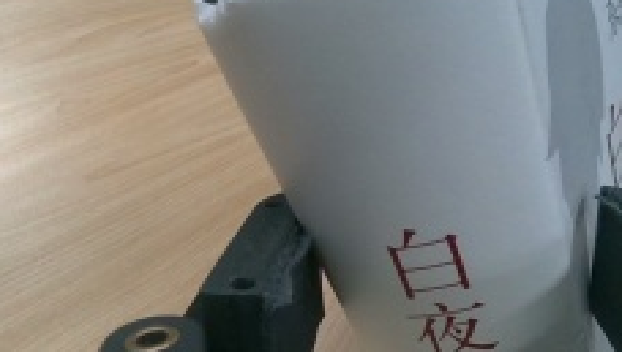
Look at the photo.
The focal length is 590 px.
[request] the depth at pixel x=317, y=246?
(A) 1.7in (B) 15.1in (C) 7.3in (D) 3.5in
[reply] D
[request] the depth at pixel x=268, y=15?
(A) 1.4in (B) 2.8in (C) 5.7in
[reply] B
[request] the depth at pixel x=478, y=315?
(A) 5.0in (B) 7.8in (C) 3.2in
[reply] C
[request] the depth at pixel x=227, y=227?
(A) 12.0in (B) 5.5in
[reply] A
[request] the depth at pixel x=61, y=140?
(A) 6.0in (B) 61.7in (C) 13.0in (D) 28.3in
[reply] C
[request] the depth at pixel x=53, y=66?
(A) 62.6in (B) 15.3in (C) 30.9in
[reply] B
